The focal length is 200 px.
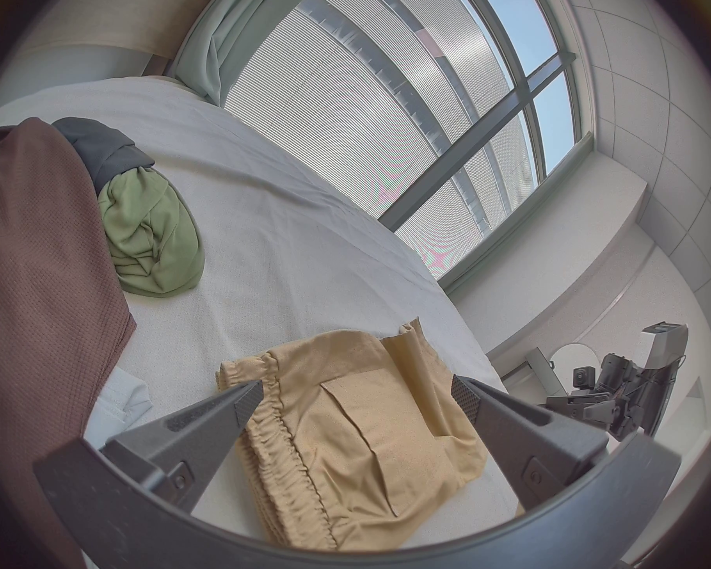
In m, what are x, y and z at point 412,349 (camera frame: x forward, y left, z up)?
(0.276, -0.082, -0.093)

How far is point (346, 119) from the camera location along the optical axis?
2.939ft

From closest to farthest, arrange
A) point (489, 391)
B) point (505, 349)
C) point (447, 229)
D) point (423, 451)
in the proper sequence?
point (489, 391), point (423, 451), point (447, 229), point (505, 349)

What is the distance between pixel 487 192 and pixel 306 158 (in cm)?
150.1

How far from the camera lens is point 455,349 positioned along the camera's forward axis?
0.59m

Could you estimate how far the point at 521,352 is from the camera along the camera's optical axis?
1.87m

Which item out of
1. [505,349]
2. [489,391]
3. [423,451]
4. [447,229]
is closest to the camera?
[489,391]

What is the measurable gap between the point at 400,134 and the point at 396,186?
1.184 feet

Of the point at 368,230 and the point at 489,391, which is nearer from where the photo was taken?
the point at 489,391

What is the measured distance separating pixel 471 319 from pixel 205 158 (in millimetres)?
2191

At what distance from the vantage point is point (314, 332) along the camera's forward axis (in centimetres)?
22.9

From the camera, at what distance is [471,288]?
190.0cm

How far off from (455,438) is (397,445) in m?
0.18

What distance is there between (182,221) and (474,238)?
218.3 cm

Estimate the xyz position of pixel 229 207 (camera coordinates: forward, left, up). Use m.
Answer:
(0.257, 0.186, 0.114)

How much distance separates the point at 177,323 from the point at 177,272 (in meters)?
0.04

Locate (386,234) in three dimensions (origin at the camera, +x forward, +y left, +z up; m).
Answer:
(1.125, -0.175, 0.285)

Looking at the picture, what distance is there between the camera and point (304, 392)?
5.19 inches

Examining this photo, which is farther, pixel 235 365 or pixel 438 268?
pixel 438 268

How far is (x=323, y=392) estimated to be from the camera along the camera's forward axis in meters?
0.15

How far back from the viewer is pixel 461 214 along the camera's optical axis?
1.57m

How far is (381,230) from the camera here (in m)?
1.10

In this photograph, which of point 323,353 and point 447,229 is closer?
point 323,353
